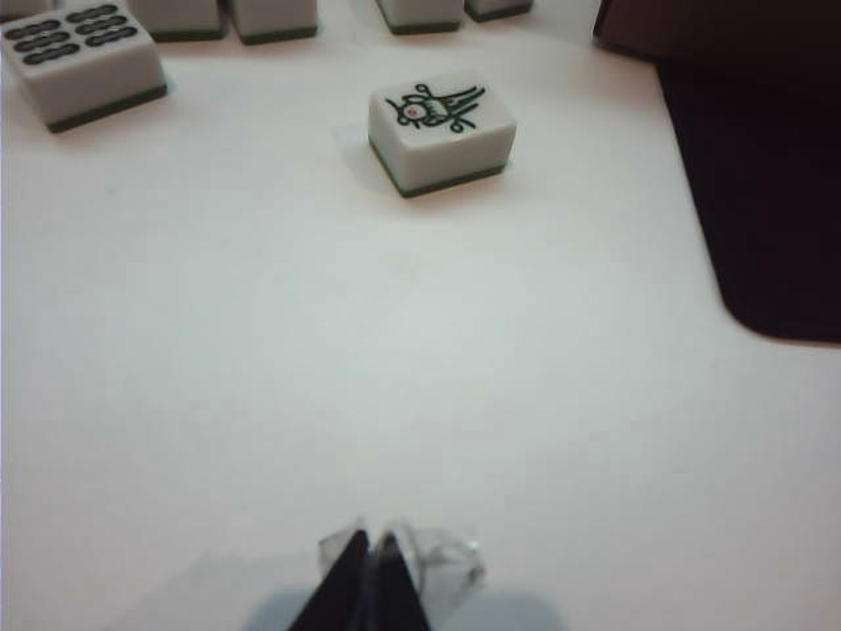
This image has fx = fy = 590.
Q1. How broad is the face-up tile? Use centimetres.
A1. 4.9

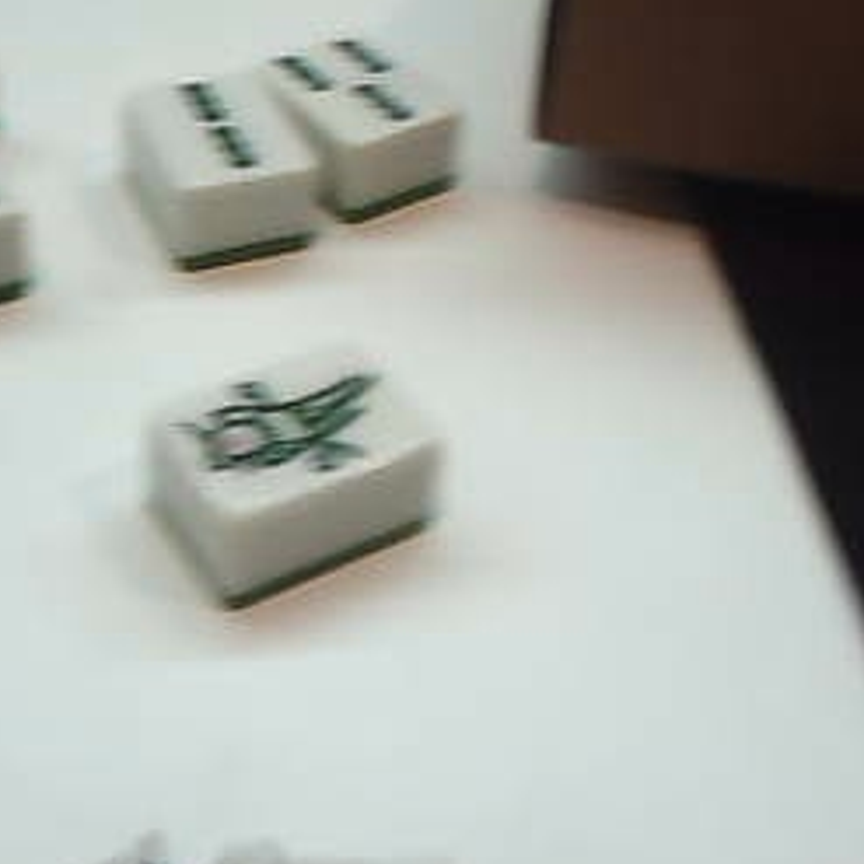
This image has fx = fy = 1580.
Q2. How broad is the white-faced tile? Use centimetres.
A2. 4.9

